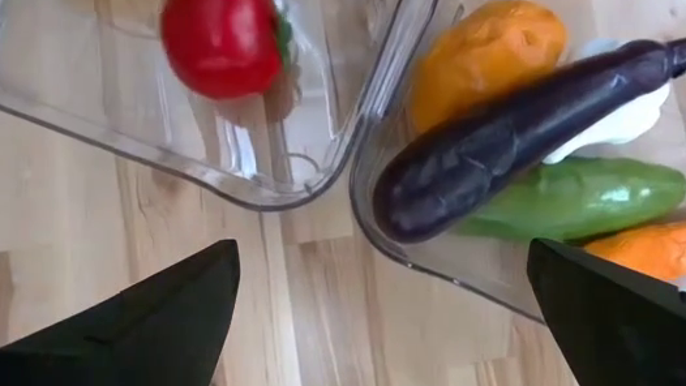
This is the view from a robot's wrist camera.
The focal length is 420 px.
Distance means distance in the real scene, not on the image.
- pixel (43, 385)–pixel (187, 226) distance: 22.3 centimetres.
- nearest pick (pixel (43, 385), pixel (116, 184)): Pixel (43, 385).
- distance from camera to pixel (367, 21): 27.2 centimetres.
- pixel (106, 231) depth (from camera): 26.1 centimetres.
